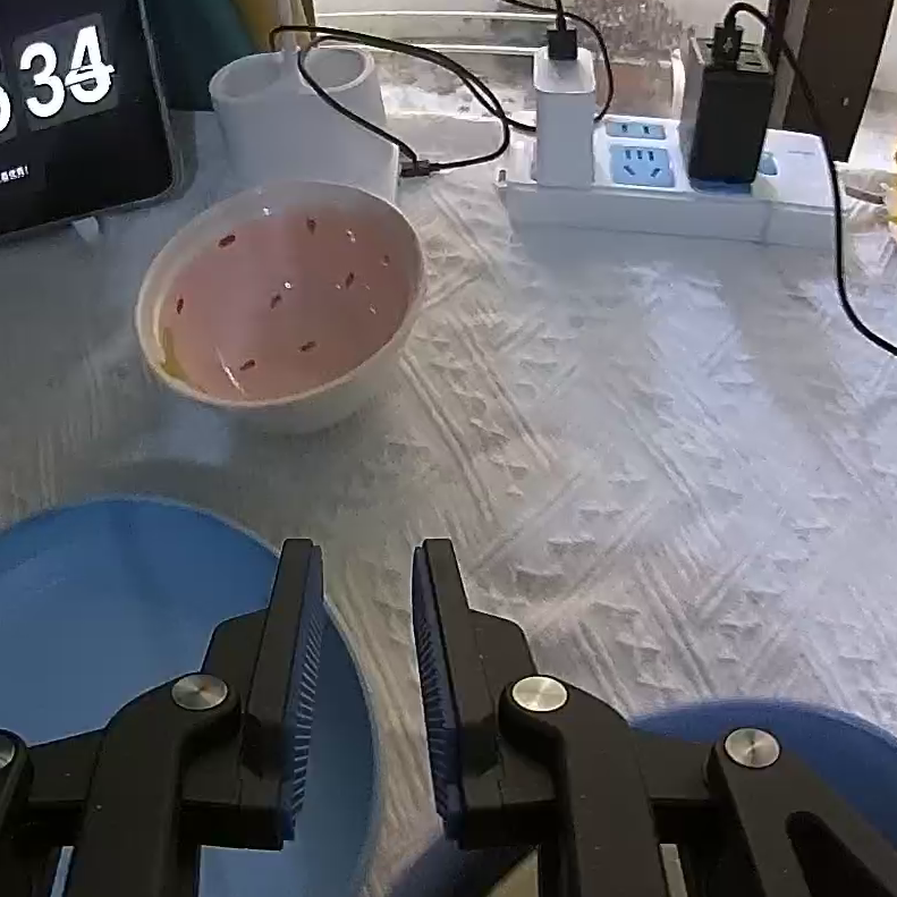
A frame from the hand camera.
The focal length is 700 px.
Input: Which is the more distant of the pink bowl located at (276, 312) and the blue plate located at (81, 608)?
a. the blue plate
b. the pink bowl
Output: b
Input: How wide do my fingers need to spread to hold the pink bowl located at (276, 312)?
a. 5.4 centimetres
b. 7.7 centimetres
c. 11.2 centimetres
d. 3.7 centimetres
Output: c
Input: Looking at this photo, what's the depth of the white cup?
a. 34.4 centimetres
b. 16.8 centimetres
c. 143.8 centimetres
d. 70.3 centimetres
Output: a
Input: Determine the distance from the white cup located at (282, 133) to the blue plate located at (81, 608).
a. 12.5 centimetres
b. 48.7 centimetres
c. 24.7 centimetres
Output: c
